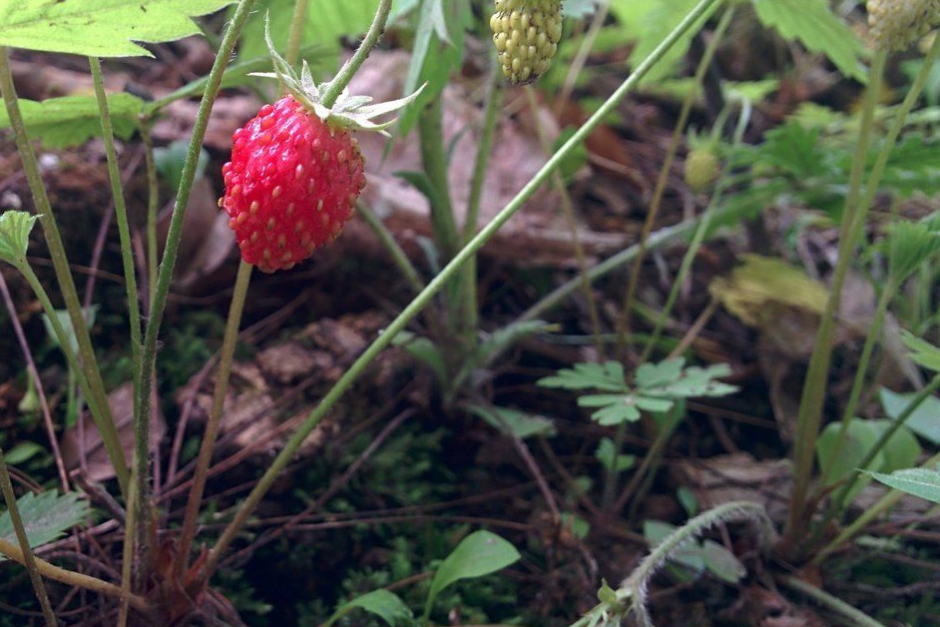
Tell me how far into the scene the green stem at (516, 206) sits, measured from the camera. Reply in plain English.

Looks like 10.9 cm.

How wide is the red wild strawberry at (290, 185), for grasping purposes? Reply in plain English.

I'd put it at 1.3 cm.

